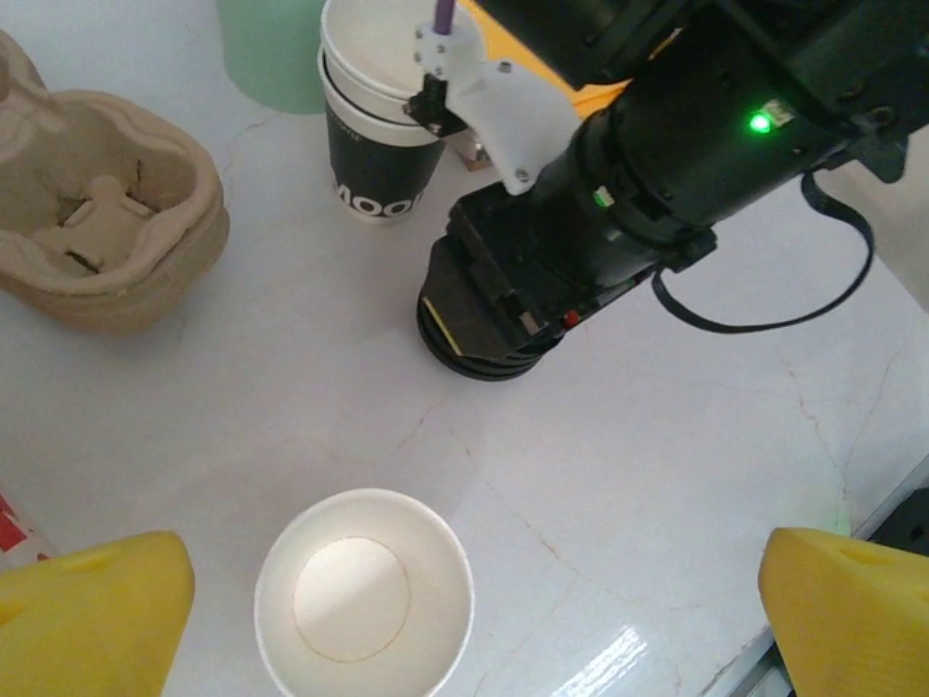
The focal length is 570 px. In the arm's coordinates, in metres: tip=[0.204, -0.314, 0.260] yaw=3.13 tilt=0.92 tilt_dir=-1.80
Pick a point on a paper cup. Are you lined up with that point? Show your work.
Paper cup: pixel (362, 596)
Going straight down, the gripper lands at: (351, 602)
Error right in the image ≈ 0.006 m
Error up in the image ≈ 0.003 m
Image right, in the arm's axes = (cos(yaw), sin(yaw)) = (cos(3.13), sin(3.13)) = (-1.000, 0.012)
Image up, in the arm's axes = (-sin(yaw), cos(yaw)) = (-0.012, -1.000)
Move = error right · image right + error up · image up = 0.006 · (-1.000, 0.012) + 0.003 · (-0.012, -1.000) = (-0.006, -0.003) m
Goal = tip + move = (0.204, -0.314) + (-0.006, -0.003) = (0.198, -0.317) m
Distance to move = √((-0.006)² + (-0.003)²) = 0.007 m
Lined up (within 0.02 m)? 0.007 < 0.02, so yes
